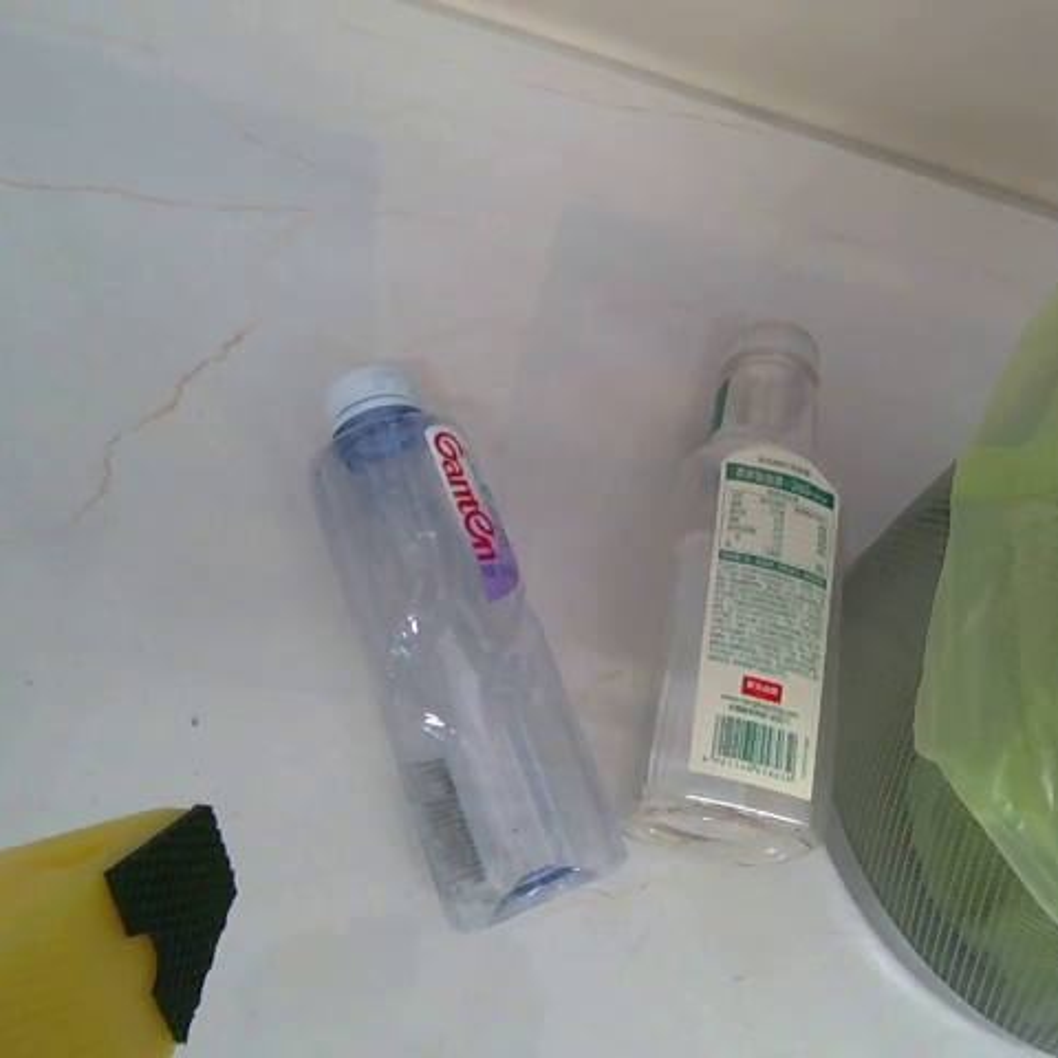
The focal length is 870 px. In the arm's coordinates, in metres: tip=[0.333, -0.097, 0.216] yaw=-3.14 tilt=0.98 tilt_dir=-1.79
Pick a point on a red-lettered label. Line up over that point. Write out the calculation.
Red-lettered label: at (466, 503)
Where the gripper would land: (452, 942)
Gap right in the picture ≈ -0.012 m
Gap up in the picture ≈ 0.122 m
Picture right, in the arm's axes = (cos(yaw), sin(yaw)) = (cos(-3.14), sin(-3.14)) = (-1.000, -0.002)
Picture up, in the arm's axes = (-sin(yaw), cos(yaw)) = (0.002, -1.000)
Move = gap right × picture right + gap up × picture up = -0.012 × (-1.000, -0.002) + 0.122 × (0.002, -1.000) = (0.012, -0.122) m
Goal = tip + move = (0.333, -0.097) + (0.012, -0.122) = (0.345, -0.219) m
Distance to move = √(0.012² + (-0.122)²) = 0.123 m
Already lined up (within 0.02 m)? 0.123 ≥ 0.02, so no
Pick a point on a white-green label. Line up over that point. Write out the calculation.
White-green label: at (754, 607)
Where the gripper would land: (452, 942)
Gap right in the picture ≈ 0.077 m
Gap up in the picture ≈ 0.092 m
Picture right, in the arm's axes = (cos(yaw), sin(yaw)) = (cos(-3.14), sin(-3.14)) = (-1.000, -0.002)
Picture up, in the arm's axes = (-sin(yaw), cos(yaw)) = (0.002, -1.000)
Move = gap right × picture right + gap up × picture up = 0.077 × (-1.000, -0.002) + 0.092 × (0.002, -1.000) = (-0.077, -0.092) m
Goal = tip + move = (0.333, -0.097) + (-0.077, -0.092) = (0.256, -0.189) m
Distance to move = √((-0.077)² + (-0.092)²) = 0.120 m
Already lined up (within 0.02 m)? 0.120 ≥ 0.02, so no
